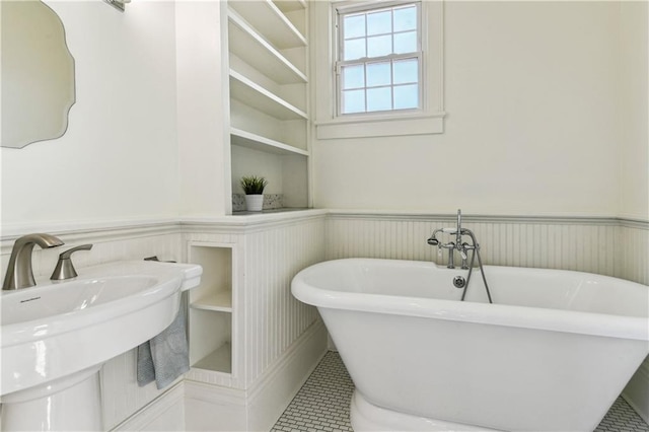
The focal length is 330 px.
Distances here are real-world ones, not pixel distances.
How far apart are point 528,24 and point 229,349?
99.9 inches

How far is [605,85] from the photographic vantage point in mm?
1917

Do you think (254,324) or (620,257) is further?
(620,257)

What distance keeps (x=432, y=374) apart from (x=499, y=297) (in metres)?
0.76

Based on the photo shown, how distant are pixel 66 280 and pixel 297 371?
1308 mm

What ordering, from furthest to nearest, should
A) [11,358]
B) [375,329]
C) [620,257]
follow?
[620,257], [375,329], [11,358]

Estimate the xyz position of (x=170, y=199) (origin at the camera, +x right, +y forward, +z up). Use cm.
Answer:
(-71, 154, 8)

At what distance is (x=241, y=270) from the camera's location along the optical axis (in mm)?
1442

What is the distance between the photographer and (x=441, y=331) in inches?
50.6

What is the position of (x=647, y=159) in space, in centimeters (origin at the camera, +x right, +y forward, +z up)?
(158, 164, 28)

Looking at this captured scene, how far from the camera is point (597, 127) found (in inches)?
76.1

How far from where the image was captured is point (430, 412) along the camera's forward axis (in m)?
1.42

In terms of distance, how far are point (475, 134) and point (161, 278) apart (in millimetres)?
1959

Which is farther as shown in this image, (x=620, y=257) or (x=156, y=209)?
(x=620, y=257)

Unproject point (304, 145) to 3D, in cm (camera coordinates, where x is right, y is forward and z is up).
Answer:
(-15, 246, 52)

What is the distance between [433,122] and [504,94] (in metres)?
0.44

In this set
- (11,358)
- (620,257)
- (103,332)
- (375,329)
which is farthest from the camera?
(620,257)

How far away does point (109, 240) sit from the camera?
123 cm

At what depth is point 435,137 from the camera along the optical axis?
7.23 feet

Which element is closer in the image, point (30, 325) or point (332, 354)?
point (30, 325)

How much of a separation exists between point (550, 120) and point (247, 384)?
2.20 meters

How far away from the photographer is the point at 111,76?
4.15 feet

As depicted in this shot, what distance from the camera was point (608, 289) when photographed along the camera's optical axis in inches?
63.0
